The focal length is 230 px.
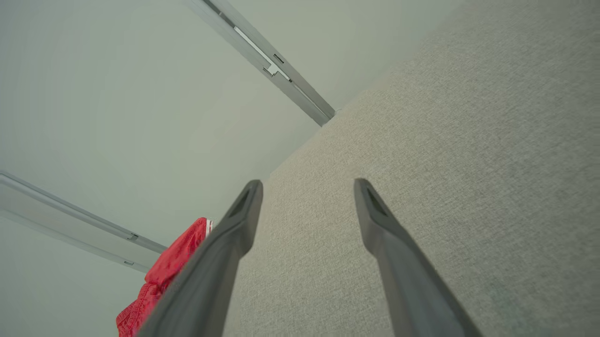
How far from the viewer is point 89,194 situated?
79.9cm

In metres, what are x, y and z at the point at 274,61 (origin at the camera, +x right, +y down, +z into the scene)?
(-0.066, -0.280, 0.611)

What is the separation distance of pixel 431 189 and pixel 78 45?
0.81m

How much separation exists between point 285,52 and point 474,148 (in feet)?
1.75

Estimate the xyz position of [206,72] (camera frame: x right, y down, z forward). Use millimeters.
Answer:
(-246, -251, 607)

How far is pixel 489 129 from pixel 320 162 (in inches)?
7.96

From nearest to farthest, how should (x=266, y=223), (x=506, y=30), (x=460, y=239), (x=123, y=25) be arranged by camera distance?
(x=460, y=239) < (x=506, y=30) < (x=266, y=223) < (x=123, y=25)

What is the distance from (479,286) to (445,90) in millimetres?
190

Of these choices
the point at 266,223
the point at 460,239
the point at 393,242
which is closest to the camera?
the point at 393,242

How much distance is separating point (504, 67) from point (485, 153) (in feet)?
0.32

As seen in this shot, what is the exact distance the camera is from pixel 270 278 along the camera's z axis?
27.1cm

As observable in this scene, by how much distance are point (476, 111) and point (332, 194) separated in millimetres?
161

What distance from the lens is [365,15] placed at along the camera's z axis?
55.9 centimetres

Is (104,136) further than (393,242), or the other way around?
(104,136)

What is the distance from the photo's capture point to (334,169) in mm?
302

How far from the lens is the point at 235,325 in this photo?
0.27m

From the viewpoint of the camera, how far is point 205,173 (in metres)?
0.78

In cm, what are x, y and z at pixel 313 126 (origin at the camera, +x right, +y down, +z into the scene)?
(4.3, -12.5, 71.6)

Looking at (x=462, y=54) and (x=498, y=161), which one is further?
(x=462, y=54)

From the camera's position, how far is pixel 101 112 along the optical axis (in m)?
0.65

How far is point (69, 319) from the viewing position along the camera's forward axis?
0.66 meters

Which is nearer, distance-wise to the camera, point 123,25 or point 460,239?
point 460,239

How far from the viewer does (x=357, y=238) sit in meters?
0.22
